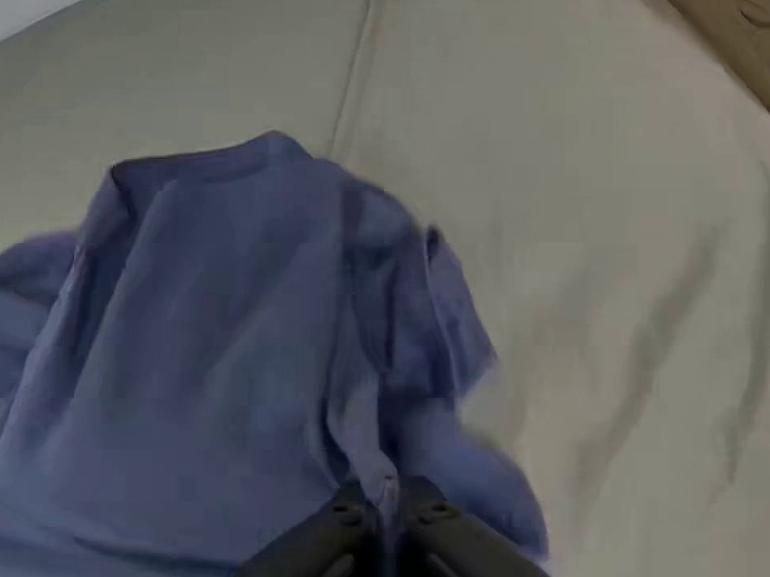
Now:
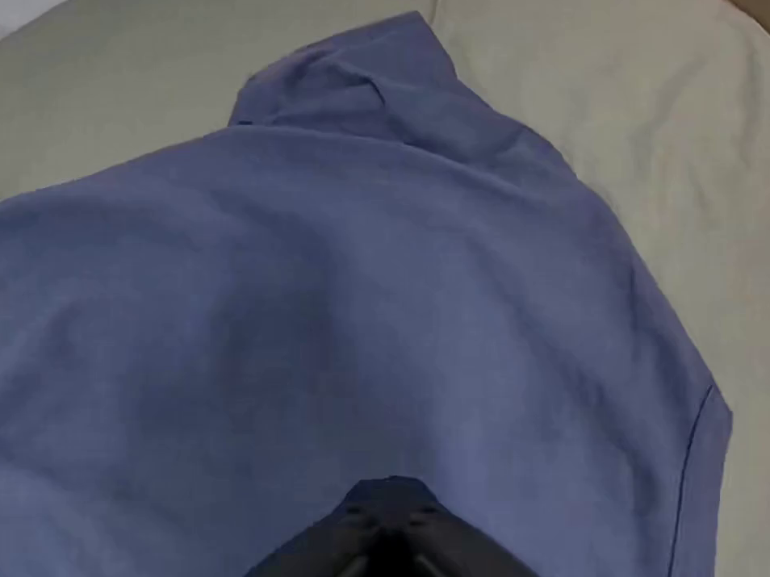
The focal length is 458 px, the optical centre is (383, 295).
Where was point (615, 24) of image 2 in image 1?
[585, 174]
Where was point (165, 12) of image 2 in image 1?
[33, 124]
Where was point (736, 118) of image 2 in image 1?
[734, 368]
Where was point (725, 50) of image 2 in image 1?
[736, 200]
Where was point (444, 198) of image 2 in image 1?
out of view
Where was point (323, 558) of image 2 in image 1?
on the gripper
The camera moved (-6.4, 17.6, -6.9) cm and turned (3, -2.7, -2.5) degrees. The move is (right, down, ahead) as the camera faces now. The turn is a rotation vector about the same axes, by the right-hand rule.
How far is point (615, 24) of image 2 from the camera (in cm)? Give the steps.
Same point in image 1: (585, 174)
Lens distortion: too large to triangulate
Depth ≈ 31.1 cm
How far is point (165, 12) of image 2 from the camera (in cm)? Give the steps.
Same point in image 1: (33, 124)
Lens distortion: too large to triangulate
Depth ≈ 44.9 cm
